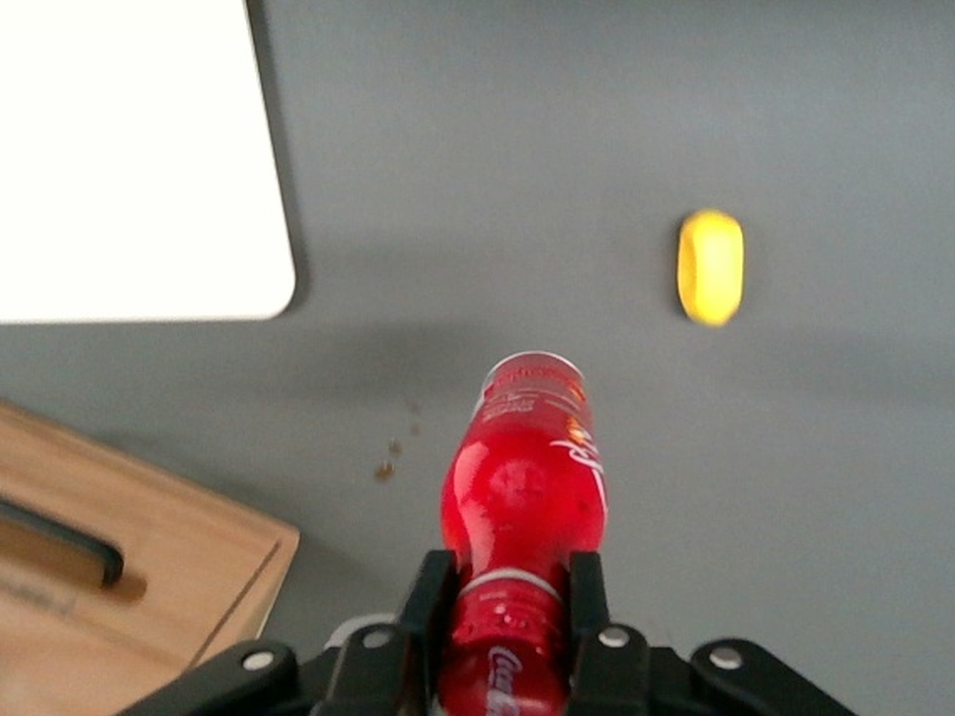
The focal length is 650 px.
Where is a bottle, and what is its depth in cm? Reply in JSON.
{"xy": [523, 487], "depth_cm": 17.0}
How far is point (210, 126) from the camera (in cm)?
47.0
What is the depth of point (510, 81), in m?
0.451
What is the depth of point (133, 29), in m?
0.448
